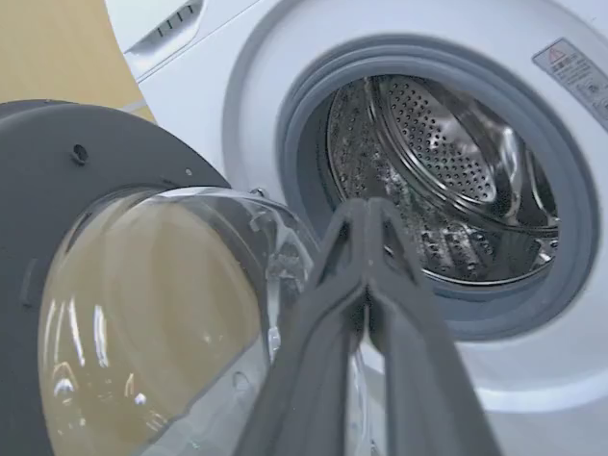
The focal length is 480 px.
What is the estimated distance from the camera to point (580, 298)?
1.329ft

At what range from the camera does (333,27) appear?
0.412 m

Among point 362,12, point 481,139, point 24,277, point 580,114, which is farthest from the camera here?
point 481,139

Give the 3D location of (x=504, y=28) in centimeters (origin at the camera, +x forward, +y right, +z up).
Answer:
(32.1, 14.7, 14.6)

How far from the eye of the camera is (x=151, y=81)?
0.600 metres

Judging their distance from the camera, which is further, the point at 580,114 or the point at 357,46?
the point at 357,46

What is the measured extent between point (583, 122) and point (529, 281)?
0.612ft

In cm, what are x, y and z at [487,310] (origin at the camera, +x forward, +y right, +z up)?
(49.3, 19.5, -8.8)

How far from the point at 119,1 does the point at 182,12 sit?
10.1 centimetres

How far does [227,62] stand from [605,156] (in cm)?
37.5

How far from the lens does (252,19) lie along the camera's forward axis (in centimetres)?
45.0

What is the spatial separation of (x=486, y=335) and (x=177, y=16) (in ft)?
1.604

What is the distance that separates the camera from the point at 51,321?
10.78 inches

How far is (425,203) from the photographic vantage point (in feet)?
2.659

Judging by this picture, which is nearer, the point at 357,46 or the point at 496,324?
the point at 357,46

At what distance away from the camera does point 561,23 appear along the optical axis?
0.296 meters

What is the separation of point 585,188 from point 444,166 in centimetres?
47.7

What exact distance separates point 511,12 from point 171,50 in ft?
1.290

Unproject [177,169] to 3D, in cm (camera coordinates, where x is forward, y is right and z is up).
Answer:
(42.1, -10.8, 5.1)

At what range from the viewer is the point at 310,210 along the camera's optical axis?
572 millimetres

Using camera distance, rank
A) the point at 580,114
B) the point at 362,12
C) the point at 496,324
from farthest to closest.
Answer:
the point at 496,324 > the point at 362,12 > the point at 580,114

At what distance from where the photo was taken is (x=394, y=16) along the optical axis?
1.214 feet

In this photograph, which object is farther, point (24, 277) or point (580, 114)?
point (580, 114)
